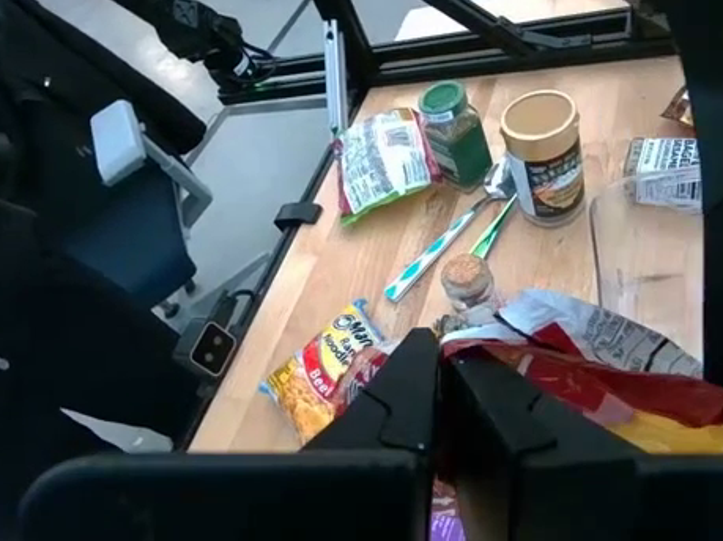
8 centimetres of clearance, enough for the tan can @ column 541, row 118?
Answer:
yes
The spice jar @ column 452, row 123 — how wide is it in reality (centimeters)? Reply in plain English.
Answer:
4.9 centimetres, roughly.
Along its longest axis, how long is the tan can @ column 541, row 118 (centimeters)? Reply in plain English.
Answer:
Somewhere around 11.7 centimetres.
real length of the spice jar @ column 452, row 123 (centimeters)? Reply in plain English.
Answer:
I'd say 10.8 centimetres.
